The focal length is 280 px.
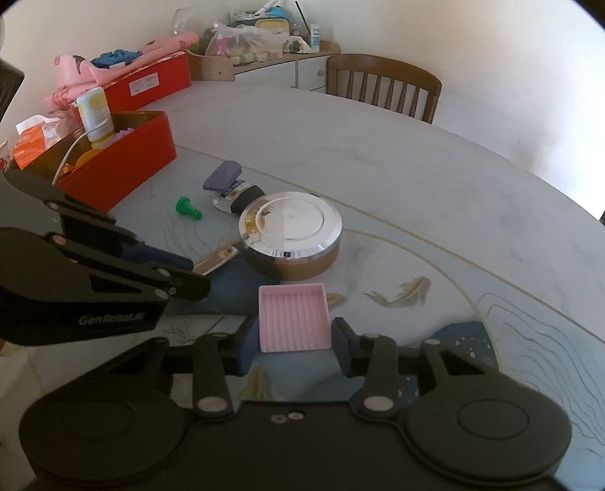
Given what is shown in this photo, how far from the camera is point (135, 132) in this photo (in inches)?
9.88

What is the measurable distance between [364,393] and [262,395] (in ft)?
0.329

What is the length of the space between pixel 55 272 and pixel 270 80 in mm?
850

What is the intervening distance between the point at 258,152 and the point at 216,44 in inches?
22.28

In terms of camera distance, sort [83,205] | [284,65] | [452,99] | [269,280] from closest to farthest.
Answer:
1. [83,205]
2. [269,280]
3. [284,65]
4. [452,99]

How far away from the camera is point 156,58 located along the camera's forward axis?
0.431 meters

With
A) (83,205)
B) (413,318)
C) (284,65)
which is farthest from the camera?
(284,65)

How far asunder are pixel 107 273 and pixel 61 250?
0.079ft

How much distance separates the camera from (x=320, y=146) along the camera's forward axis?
33.3 centimetres

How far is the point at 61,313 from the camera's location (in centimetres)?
6.3

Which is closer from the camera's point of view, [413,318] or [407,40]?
[413,318]

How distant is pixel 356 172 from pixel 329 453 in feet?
0.940

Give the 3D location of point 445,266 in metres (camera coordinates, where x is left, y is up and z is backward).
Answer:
(-0.121, -0.007, -0.205)

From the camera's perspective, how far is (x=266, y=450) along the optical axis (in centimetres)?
4.4

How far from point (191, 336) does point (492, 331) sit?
0.688 ft

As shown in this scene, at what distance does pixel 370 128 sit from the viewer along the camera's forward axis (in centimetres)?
37.8

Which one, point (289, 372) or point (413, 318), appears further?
point (413, 318)

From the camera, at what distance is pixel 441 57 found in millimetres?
724

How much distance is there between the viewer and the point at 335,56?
869 millimetres

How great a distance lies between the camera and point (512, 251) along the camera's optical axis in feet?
0.704

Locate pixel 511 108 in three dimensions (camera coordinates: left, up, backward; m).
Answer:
(-0.774, 0.539, -0.678)

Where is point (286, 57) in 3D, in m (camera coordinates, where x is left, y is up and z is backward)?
(0.032, 0.648, -0.741)

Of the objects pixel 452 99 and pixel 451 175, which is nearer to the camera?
pixel 451 175
